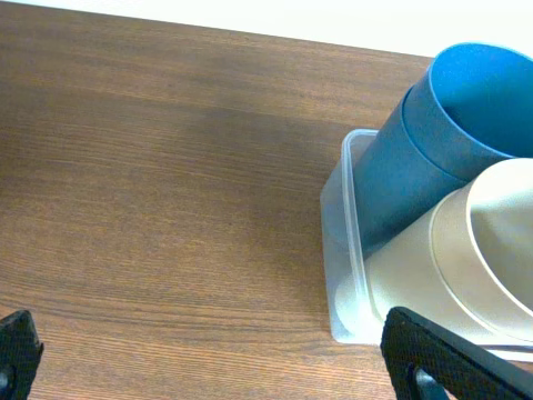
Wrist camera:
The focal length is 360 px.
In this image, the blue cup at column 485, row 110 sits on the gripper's right.
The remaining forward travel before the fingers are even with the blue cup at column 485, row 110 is 7.7 in.
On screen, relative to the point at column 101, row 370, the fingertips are higher.
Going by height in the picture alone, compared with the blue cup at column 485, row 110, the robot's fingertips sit lower.
